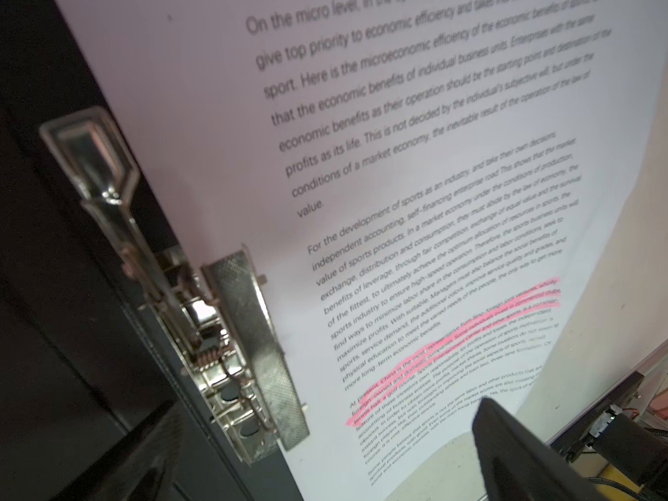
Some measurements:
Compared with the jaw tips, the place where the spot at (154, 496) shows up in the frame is lower.
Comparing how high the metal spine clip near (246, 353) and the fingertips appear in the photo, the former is higher.
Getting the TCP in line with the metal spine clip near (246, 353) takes 19 millimeters to the left and 30 millimeters up.
